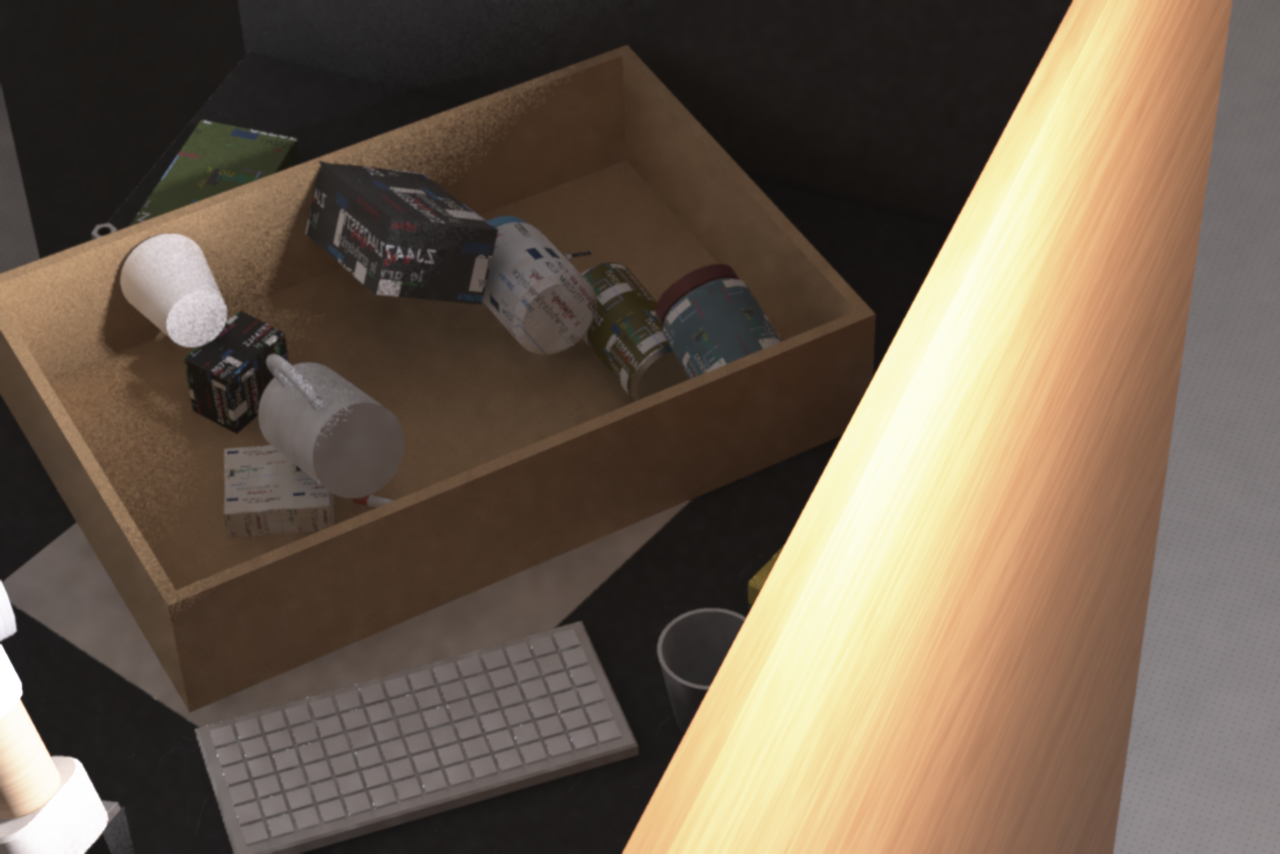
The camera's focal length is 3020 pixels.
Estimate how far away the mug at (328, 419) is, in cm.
233.5
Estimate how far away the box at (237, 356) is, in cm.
247.6
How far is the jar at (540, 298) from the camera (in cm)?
248.4
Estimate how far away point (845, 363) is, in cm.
238.3
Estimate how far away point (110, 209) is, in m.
3.700
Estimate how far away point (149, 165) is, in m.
3.764
